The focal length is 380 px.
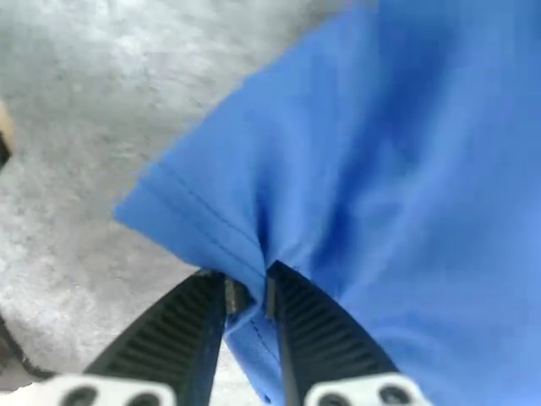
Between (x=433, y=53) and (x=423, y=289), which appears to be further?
(x=423, y=289)

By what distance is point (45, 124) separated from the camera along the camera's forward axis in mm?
129

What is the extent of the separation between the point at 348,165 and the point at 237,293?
5.4 centimetres

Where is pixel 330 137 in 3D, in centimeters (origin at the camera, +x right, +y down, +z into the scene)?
(1.6, -2.0, 11.4)

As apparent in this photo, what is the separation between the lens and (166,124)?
0.407 ft

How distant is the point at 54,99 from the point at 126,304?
0.323 ft

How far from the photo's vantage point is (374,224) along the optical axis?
0.128 metres

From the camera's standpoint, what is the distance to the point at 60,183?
143mm

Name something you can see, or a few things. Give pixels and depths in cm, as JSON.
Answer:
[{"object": "blue shirt", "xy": [405, 169], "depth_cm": 11.6}]

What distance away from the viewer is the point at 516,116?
0.344 ft

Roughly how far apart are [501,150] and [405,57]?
40mm

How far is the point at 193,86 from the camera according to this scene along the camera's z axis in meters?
0.116

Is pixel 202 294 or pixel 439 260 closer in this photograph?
pixel 202 294

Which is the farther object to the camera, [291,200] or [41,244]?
[41,244]

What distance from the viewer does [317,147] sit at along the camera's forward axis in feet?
0.379

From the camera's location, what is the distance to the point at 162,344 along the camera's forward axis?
0.088 metres

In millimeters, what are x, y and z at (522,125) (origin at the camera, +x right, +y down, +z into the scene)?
(68, -22, 106)

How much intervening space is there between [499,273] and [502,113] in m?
0.060
